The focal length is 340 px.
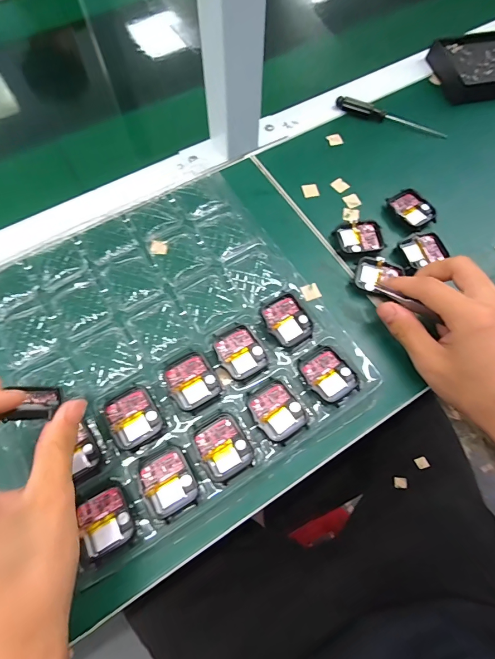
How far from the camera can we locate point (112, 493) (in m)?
0.251

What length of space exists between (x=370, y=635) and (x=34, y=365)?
41.5cm

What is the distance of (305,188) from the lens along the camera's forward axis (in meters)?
0.365

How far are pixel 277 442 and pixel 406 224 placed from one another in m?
0.245

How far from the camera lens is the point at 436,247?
1.090 feet

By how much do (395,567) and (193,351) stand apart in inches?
14.81

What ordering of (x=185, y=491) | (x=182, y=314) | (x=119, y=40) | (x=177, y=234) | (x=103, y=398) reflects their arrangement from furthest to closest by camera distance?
(x=119, y=40)
(x=177, y=234)
(x=182, y=314)
(x=103, y=398)
(x=185, y=491)

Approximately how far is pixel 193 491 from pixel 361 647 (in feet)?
0.873

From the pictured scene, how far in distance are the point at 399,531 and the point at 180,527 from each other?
0.353 metres

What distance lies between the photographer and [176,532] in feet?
0.804

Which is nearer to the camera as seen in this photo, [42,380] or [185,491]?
[185,491]

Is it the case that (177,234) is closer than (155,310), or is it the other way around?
(155,310)

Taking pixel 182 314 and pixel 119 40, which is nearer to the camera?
pixel 182 314

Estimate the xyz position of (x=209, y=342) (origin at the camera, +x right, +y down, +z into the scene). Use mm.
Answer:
(-32, 11, 287)

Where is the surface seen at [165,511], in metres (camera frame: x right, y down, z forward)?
(-0.059, 0.131, 0.246)

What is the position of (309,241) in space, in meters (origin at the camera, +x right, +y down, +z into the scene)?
(0.062, -0.088, 0.343)

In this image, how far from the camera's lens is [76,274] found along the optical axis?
31.7 cm

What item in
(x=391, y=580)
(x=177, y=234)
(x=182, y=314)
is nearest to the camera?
(x=182, y=314)

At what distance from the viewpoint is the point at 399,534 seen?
455 millimetres

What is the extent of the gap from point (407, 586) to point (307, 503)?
0.482ft

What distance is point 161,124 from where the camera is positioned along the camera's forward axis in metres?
0.747

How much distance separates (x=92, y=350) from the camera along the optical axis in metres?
0.292

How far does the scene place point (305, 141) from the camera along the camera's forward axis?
1.269 ft
